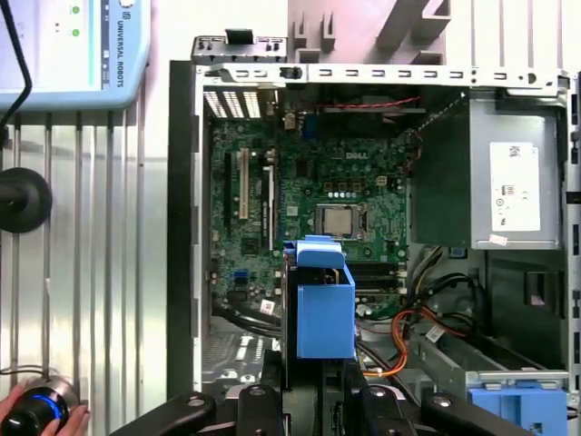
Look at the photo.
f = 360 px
Estimate how far from the lens the spot at pixel (416, 334) is. I need it in mm.
407 mm.

Please report the distance between the lens and the spot at pixel (562, 196). I need it in mm.
The depth is 309 mm.

Distance, the spot at pixel (565, 335) to the spot at pixel (57, 260) in mm?
I'd say 558 mm.

Does the spot at pixel (57, 260) fall at a range of less than 1000 mm from the camera? Answer yes or no.
Yes.

Estimate the distance from the camera to the spot at pixel (28, 87). I need it in mm.
That's 336 mm.

How far is the spot at pixel (252, 354) from me, looking through this camera in mm?
361 mm from the camera.

depth from camera for the spot at pixel (565, 335)
I need it in mm.
305 mm.

Estimate, in the real 3D scene, the distance from the spot at pixel (28, 87) to the spot at pixel (562, 196). I need it in mm.
The distance is about 497 mm.

